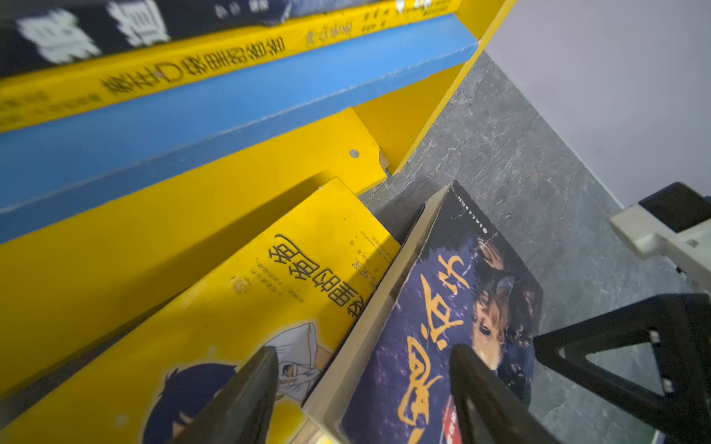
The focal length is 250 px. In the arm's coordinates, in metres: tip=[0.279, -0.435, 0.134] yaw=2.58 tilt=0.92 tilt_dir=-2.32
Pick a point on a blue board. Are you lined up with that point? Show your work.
Blue board: pixel (80, 161)
Going straight down, the gripper lands at: (331, 356)
Error right in the picture ≈ -0.090 m
Error up in the picture ≈ 0.052 m
Picture right, in the arm's axes = (cos(yaw), sin(yaw)) = (cos(2.58), sin(2.58)) = (-0.846, 0.533)
Picture up, in the arm's axes = (-sin(yaw), cos(yaw)) = (-0.533, -0.846)
Move = error right × picture right + error up × picture up = -0.090 × (-0.846, 0.533) + 0.052 × (-0.533, -0.846) = (0.048, -0.092) m
Goal = tip + move = (0.279, -0.435) + (0.048, -0.092) = (0.327, -0.527) m
Length of the move = √(0.048² + (-0.092)²) = 0.104 m
Lined up (within 0.02 m)? 0.104 ≥ 0.02, so no
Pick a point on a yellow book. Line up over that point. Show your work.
Yellow book: pixel (285, 296)
Going straight down, the gripper lands at: (331, 356)
Error right in the picture ≈ -0.030 m
Error up in the picture ≈ 0.032 m
Picture right, in the arm's axes = (cos(yaw), sin(yaw)) = (cos(2.58), sin(2.58)) = (-0.846, 0.533)
Picture up, in the arm's axes = (-sin(yaw), cos(yaw)) = (-0.533, -0.846)
Move = error right × picture right + error up × picture up = -0.030 × (-0.846, 0.533) + 0.032 × (-0.533, -0.846) = (0.008, -0.043) m
Goal = tip + move = (0.279, -0.435) + (0.008, -0.043) = (0.287, -0.478) m
Length of the move = √(0.008² + (-0.043)²) = 0.044 m
Lined up to begin with (within 0.02 m)? 0.044 ≥ 0.02, so no
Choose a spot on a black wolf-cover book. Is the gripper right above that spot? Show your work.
Black wolf-cover book: pixel (470, 296)
Going straight down, the gripper lands at: (331, 356)
Error right in the picture ≈ 0.109 m
Error up in the picture ≈ 0.037 m
Picture right, in the arm's axes = (cos(yaw), sin(yaw)) = (cos(2.58), sin(2.58)) = (-0.846, 0.533)
Picture up, in the arm's axes = (-sin(yaw), cos(yaw)) = (-0.533, -0.846)
Move = error right × picture right + error up × picture up = 0.109 × (-0.846, 0.533) + 0.037 × (-0.533, -0.846) = (-0.112, 0.027) m
Goal = tip + move = (0.279, -0.435) + (-0.112, 0.027) = (0.167, -0.408) m
Length of the move = √((-0.112)² + 0.027²) = 0.115 m
Lined up (within 0.02 m)? 0.115 ≥ 0.02, so no
